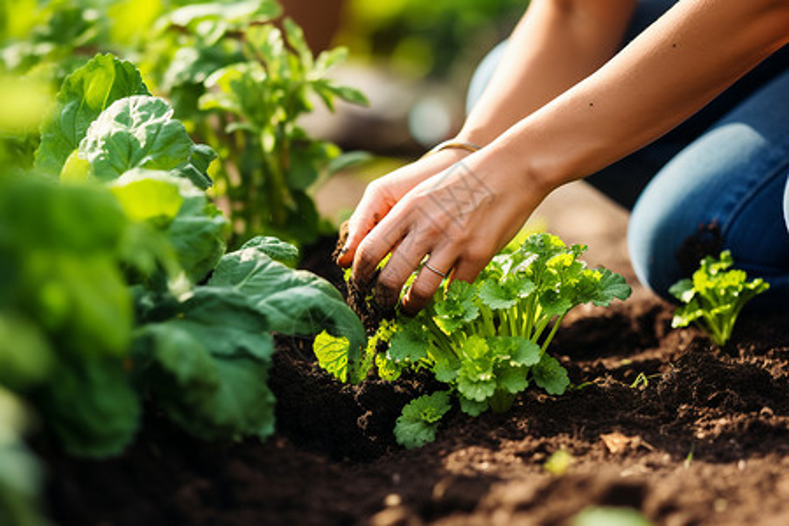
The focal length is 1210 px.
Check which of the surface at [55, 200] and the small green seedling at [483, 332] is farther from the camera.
the small green seedling at [483, 332]
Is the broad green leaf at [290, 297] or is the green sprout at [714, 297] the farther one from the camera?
the green sprout
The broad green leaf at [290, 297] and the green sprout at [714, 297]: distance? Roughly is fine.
442 millimetres
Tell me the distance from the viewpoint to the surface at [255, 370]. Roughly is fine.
891 millimetres
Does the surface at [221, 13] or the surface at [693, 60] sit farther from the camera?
the surface at [221, 13]
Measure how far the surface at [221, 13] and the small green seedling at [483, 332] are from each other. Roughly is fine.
535 millimetres
